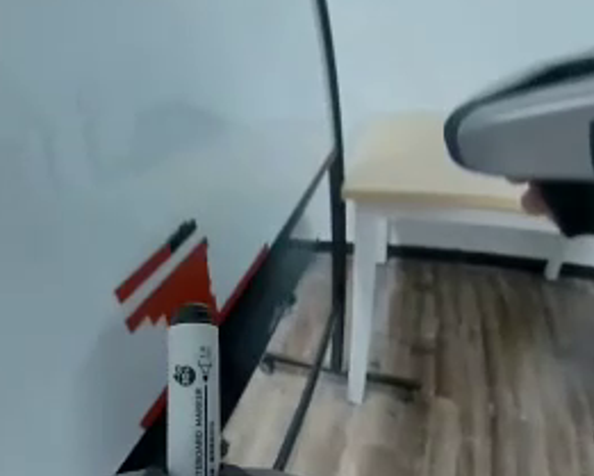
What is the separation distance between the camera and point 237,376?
25.9 centimetres

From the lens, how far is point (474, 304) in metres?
1.528

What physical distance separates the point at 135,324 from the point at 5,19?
178 mm

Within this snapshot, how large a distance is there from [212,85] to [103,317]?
0.677 ft

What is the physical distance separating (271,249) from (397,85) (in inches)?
54.66

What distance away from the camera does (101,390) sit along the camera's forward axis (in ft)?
0.529

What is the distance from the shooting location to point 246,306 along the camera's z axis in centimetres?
33.3

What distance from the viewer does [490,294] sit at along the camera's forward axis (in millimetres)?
1569

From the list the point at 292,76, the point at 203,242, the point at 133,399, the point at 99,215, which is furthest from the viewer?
the point at 292,76

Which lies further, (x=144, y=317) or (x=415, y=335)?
(x=415, y=335)

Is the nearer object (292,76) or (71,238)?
(71,238)

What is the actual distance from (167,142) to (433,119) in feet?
4.459

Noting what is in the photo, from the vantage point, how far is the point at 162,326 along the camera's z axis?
0.218 m

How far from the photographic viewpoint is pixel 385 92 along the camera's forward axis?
1.562m

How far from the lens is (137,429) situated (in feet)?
0.627

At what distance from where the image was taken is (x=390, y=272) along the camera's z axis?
174.3 centimetres

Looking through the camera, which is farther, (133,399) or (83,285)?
(133,399)

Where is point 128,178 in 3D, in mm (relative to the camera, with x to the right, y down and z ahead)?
(-94, -37, 182)

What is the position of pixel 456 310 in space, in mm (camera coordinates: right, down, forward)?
(692, 289, 1494)

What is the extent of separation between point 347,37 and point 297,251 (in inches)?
55.50

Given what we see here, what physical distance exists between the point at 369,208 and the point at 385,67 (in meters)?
0.995

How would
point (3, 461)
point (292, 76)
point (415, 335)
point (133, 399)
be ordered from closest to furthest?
point (3, 461) → point (133, 399) → point (292, 76) → point (415, 335)

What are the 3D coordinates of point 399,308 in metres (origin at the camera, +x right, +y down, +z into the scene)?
(0.449, 0.293, 1.525)
